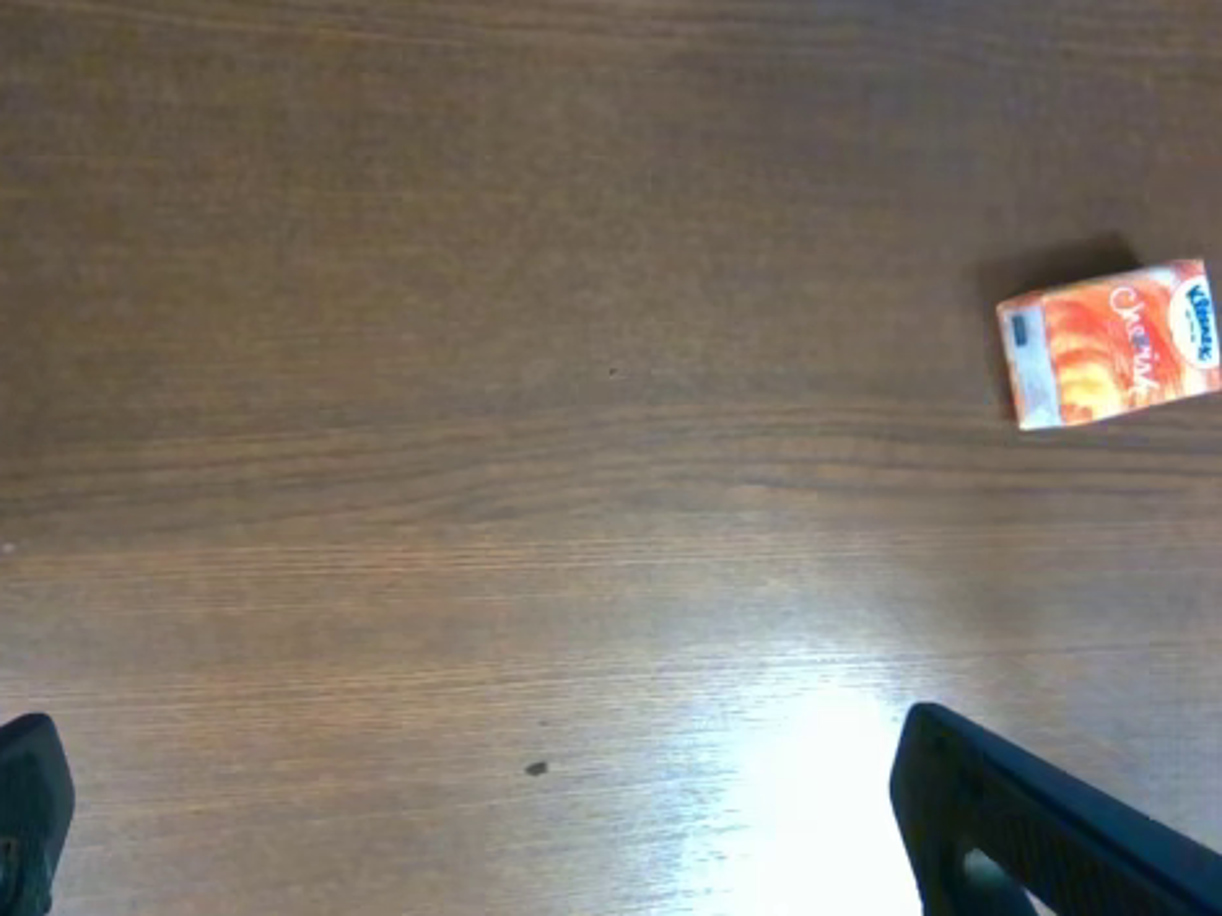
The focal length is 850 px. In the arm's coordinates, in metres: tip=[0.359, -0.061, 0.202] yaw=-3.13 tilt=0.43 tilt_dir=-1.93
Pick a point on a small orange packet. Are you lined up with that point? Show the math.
Small orange packet: at (1111, 338)
Going straight down, the gripper lands at: (389, 518)
Gap right in the image ≈ 0.272 m
Gap up in the image ≈ 0.069 m
Image right, in the arm's axes = (cos(yaw), sin(yaw)) = (cos(-3.13), sin(-3.13)) = (-1.000, -0.012)
Image up, in the arm's axes = (-sin(yaw), cos(yaw)) = (0.012, -1.000)
Move = gap right * image right + gap up * image up = 0.272 * (-1.000, -0.012) + 0.069 * (0.012, -1.000) = (-0.271, -0.072) m
Goal = tip + move = (0.359, -0.061) + (-0.271, -0.072) = (0.088, -0.133) m
Distance to move = sqrt((-0.271)^2 + (-0.072)^2) = 0.280 m
Lined up (within 0.02 m)? 0.280 >= 0.02, so no
